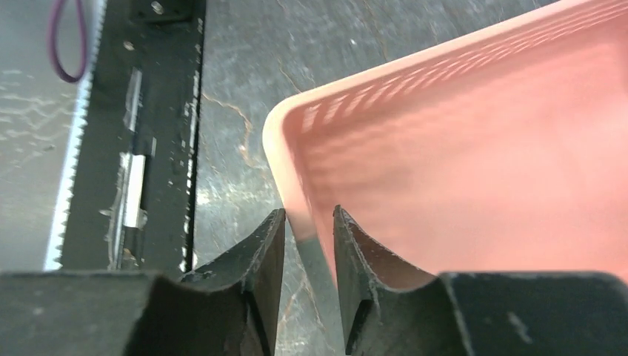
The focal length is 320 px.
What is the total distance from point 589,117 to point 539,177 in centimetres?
6.3

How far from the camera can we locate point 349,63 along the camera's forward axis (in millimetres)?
328

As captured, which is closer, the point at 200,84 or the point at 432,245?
the point at 432,245

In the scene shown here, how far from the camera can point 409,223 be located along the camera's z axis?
0.238 metres

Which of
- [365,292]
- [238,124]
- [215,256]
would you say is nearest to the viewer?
[365,292]

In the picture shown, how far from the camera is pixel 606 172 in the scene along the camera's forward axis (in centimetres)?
23.9

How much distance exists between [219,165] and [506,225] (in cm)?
24.6

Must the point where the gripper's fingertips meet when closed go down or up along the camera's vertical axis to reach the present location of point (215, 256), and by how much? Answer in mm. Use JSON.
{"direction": "down", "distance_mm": 50}

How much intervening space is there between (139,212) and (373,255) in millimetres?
267

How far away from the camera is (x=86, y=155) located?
309mm

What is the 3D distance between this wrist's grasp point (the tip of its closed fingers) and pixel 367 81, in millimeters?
79

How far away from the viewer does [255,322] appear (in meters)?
0.081

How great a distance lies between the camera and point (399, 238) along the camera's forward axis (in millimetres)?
236

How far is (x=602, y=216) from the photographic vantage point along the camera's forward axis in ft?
0.772

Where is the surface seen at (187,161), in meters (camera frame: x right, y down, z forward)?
(-0.119, -0.017, 0.304)

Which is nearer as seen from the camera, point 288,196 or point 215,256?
point 288,196

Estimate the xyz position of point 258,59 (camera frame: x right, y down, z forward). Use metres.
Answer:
(-0.057, -0.125, 0.336)

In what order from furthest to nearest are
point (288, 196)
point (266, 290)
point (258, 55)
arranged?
point (258, 55)
point (288, 196)
point (266, 290)

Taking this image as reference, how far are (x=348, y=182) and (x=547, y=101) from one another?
6.64 inches

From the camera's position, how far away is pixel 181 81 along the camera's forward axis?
33.1cm

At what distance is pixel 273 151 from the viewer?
0.516 ft

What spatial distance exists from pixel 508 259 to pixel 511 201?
43 mm

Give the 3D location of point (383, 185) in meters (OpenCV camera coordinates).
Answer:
(0.054, 0.004, 0.242)

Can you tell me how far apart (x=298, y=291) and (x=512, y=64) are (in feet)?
0.815

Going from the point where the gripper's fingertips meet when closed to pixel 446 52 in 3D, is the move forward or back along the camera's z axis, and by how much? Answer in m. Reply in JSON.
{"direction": "forward", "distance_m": 0.021}

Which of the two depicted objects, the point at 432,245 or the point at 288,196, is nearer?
the point at 288,196

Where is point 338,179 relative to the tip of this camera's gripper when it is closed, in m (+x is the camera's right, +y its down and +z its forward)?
(0.021, -0.016, 0.093)
